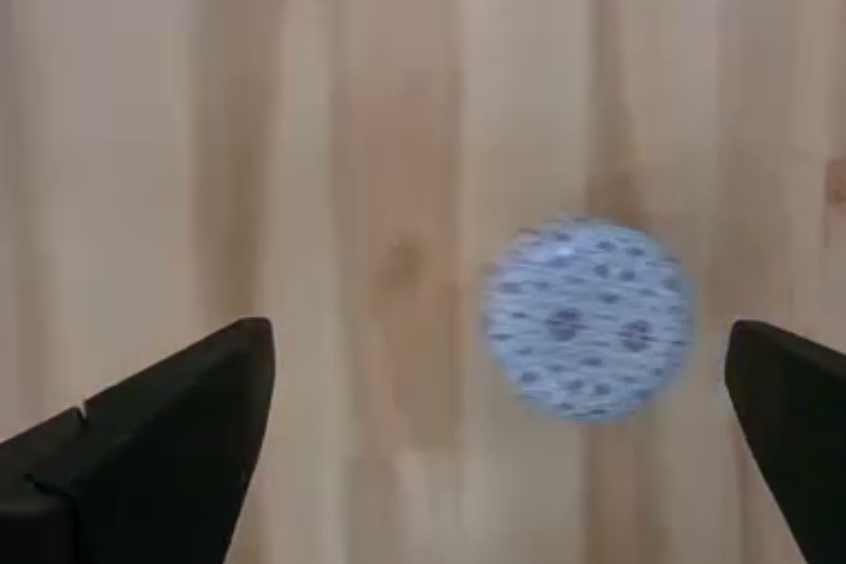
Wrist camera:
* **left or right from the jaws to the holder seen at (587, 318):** Right
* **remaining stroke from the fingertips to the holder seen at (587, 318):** 10 cm
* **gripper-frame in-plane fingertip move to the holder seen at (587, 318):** Right by 3 cm, then down by 5 cm
